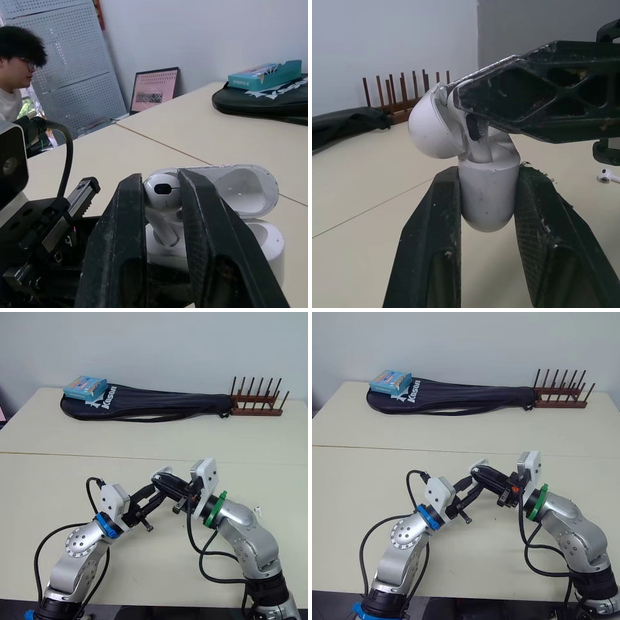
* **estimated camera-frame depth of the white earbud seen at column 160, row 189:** 9.3cm
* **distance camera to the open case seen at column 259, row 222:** 9.8cm
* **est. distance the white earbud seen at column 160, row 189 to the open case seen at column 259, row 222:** 4.0cm
